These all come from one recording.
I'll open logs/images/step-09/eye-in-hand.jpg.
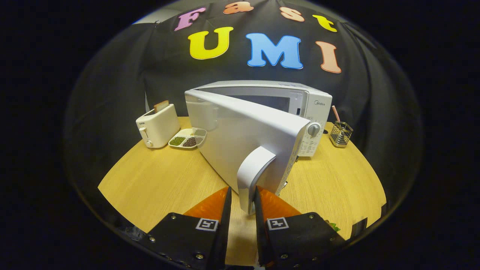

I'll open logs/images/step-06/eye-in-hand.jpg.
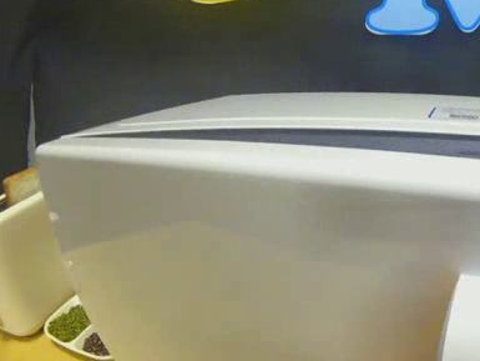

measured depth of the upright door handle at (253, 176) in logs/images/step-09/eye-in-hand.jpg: 114 mm
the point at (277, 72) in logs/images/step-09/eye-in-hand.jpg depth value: 610 mm
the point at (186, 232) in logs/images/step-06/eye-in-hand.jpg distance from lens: 176 mm
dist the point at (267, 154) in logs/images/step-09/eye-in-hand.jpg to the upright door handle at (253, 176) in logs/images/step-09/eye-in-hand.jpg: 29 mm
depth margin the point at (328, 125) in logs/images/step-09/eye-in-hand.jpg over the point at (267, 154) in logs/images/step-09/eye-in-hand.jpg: 504 mm
